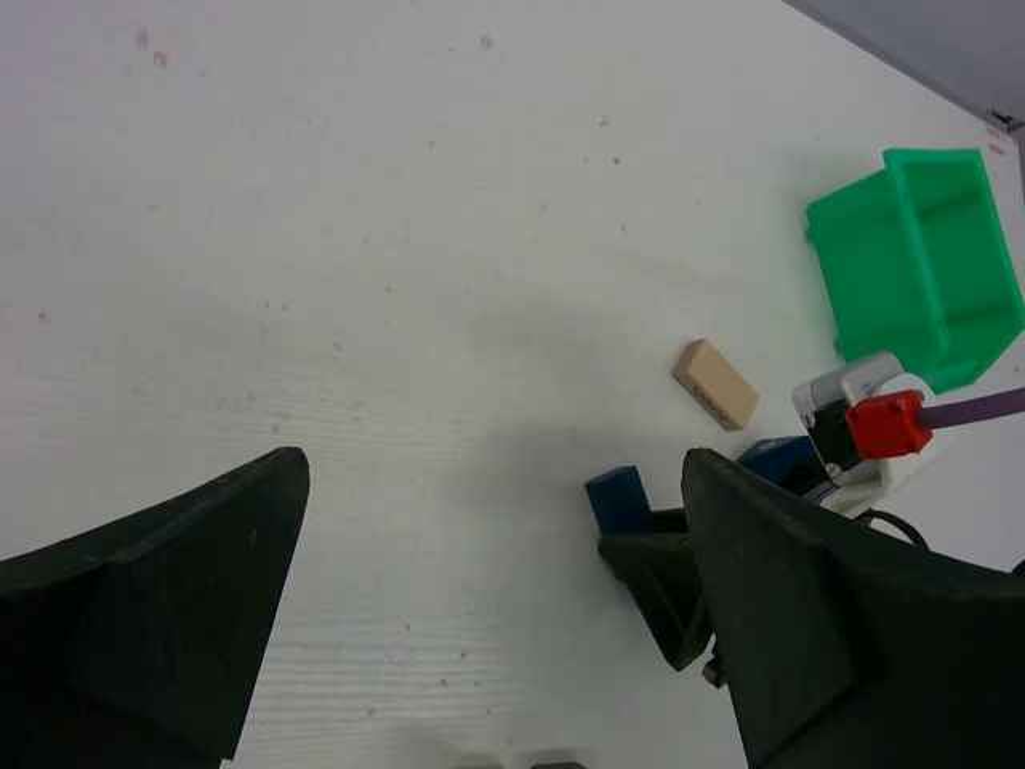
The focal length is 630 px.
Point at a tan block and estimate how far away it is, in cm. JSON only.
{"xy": [707, 375], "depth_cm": 40.7}
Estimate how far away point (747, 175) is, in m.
0.48
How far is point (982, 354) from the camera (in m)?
0.51
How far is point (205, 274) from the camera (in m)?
0.29
